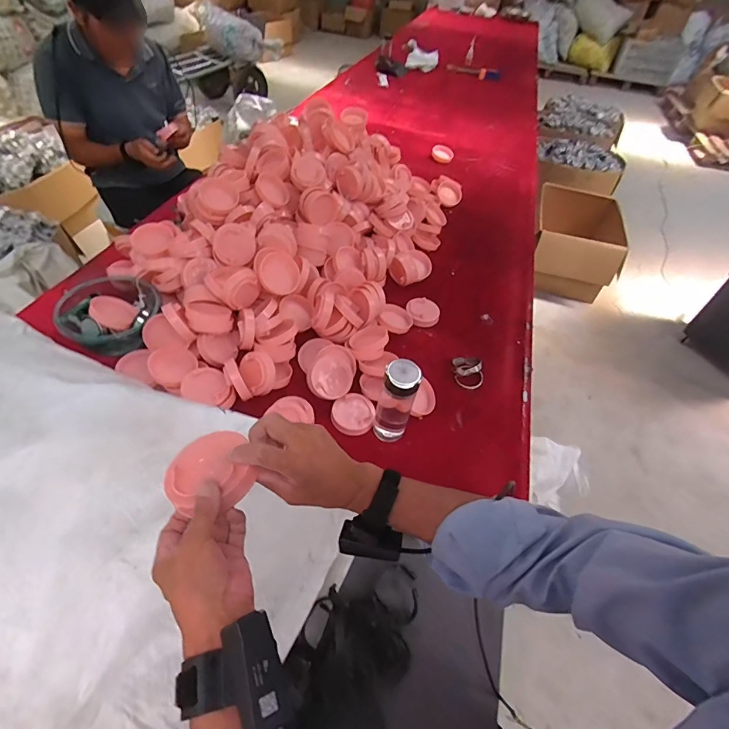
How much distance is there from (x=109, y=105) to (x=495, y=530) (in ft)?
6.55

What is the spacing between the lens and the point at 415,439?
35.10 inches

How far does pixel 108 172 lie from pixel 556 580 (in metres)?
2.13

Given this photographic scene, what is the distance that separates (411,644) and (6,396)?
0.76 meters

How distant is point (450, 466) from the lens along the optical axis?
88.1cm

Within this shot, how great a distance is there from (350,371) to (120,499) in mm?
494

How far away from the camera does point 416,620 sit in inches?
25.99

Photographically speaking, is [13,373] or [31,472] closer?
[31,472]

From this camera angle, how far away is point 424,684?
60.5 centimetres

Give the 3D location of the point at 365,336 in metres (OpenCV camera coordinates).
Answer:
(0.002, -0.072, 1.015)

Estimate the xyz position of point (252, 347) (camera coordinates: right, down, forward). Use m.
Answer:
(-0.264, -0.039, 0.944)

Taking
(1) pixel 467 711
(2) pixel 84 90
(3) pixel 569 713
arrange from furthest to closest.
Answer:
1. (2) pixel 84 90
2. (3) pixel 569 713
3. (1) pixel 467 711

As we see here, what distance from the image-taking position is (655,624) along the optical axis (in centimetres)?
26.9

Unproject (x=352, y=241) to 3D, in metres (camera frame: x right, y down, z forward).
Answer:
(-0.037, -0.377, 1.226)

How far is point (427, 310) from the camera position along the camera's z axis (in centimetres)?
114.2

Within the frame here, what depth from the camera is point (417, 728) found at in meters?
0.57

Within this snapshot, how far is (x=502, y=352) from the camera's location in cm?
111.4

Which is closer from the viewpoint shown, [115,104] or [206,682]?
[206,682]

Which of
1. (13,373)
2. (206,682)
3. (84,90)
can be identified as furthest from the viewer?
(84,90)

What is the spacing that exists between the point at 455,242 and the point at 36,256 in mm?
1712

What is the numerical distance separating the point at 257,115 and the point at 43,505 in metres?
2.13

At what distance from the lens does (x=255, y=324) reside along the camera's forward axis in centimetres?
93.6

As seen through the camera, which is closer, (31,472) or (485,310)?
(31,472)
